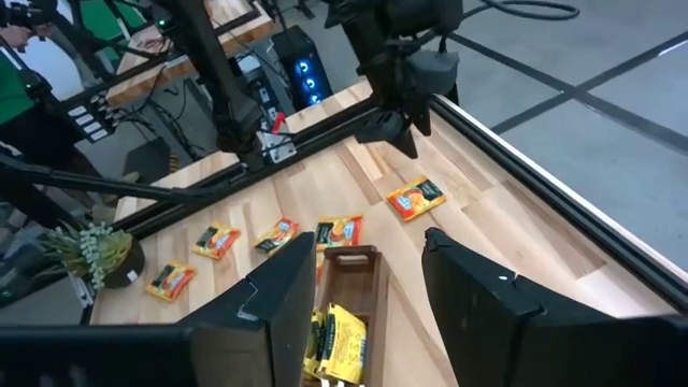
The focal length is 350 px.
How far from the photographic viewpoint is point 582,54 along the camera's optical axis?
6.862 feet

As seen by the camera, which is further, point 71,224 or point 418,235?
point 71,224

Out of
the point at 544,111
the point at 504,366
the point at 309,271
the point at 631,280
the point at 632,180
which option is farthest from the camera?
the point at 544,111

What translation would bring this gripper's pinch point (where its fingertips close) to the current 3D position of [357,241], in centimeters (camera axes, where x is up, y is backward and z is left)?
(-5.8, -42.5, -1.3)

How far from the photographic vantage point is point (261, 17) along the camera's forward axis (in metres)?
1.58

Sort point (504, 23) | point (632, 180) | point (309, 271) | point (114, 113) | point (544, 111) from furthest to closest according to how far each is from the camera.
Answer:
1. point (504, 23)
2. point (544, 111)
3. point (114, 113)
4. point (632, 180)
5. point (309, 271)

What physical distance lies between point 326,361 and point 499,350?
30.6 cm

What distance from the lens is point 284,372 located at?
0.228 feet

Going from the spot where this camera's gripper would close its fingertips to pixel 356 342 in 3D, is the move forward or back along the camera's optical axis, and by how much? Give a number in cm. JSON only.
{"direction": "forward", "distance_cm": 26.1}

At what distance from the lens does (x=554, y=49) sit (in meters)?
2.21

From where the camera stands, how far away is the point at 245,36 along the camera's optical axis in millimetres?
1532

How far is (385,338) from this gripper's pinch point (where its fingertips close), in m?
0.35

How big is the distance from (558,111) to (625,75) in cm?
42.8

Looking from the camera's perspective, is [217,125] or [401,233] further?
[217,125]

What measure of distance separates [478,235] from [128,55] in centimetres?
201.7

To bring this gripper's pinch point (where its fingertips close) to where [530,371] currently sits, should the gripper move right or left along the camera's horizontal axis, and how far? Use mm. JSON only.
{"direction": "right", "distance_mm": 21}

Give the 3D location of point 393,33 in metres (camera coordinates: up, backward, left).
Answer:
(0.176, -0.393, -0.059)

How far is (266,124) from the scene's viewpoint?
75.8 cm

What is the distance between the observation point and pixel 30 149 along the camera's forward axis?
1.90 meters

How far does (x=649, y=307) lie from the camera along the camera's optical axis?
35.8cm

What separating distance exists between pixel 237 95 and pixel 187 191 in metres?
0.23

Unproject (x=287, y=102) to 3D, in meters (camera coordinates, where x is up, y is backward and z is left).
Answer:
(0.569, -2.269, 0.351)

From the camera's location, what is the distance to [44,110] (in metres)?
1.63

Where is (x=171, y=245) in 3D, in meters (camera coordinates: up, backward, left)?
(-0.105, -0.666, 0.325)

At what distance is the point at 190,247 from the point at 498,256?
0.52m

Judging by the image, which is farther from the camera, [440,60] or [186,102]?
[186,102]

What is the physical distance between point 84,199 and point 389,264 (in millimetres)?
2553
